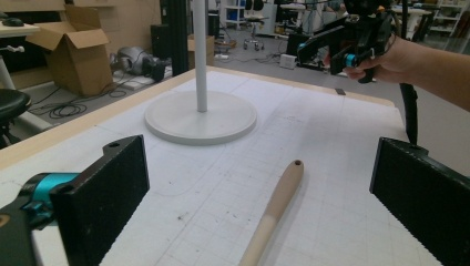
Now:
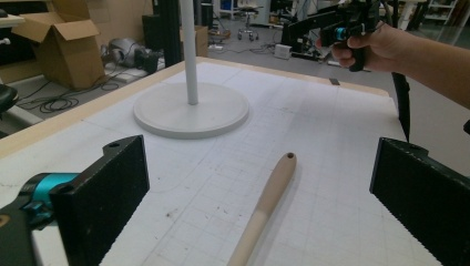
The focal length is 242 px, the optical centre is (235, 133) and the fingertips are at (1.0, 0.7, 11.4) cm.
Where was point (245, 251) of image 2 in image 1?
[254, 254]
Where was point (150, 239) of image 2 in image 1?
[162, 241]
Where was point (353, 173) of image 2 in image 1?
[359, 181]
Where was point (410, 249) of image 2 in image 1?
[417, 257]
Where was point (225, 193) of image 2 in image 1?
[234, 198]
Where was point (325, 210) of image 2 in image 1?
[332, 216]
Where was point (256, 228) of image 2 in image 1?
[265, 232]
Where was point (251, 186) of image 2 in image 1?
[259, 192]
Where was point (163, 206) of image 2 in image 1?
[174, 210]
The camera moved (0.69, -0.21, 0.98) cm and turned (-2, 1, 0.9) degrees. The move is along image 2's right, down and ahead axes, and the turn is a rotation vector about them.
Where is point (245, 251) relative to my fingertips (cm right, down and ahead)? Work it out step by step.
Match in image 1: (254, 254)
Lens distortion: small
Without the rotation = (254, 254) rotated by (2, -1, -0.9) degrees = (251, 243)
Shift in y = 243 - 251 = -8 px, too small to triangulate
Estimated depth ≈ 22.0 cm
Right of the camera = (x - centre x) * depth / focal length = (245 - 235) * 22.0 / 242 = 0.9 cm
Down from the camera = (y - centre y) * depth / focal length = (251 - 133) * 22.0 / 242 = 10.7 cm
From the fingertips = (right, down, depth) - fingertips = (0.9, 10.7, 22.0) - (1.0, 0.7, 11.4) = (-0.1, 10.0, 10.6) cm
Between the fingers? no
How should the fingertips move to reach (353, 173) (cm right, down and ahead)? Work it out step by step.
Match in image 1: (359, 181)
Lens distortion: small
Without the rotation = (359, 181) rotated by (2, -1, -0.9) degrees = (354, 170)
Shift in y = 170 - 173 = -3 px, too small to triangulate
Estimated depth ≈ 32.0 cm
Right of the camera = (x - centre x) * depth / focal length = (353 - 235) * 32.0 / 242 = 15.6 cm
Down from the camera = (y - centre y) * depth / focal length = (173 - 133) * 32.0 / 242 = 5.3 cm
From the fingertips = (right, down, depth) - fingertips = (15.6, 5.3, 32.0) - (1.0, 0.7, 11.4) = (14.6, 4.6, 20.6) cm
Between the fingers? no
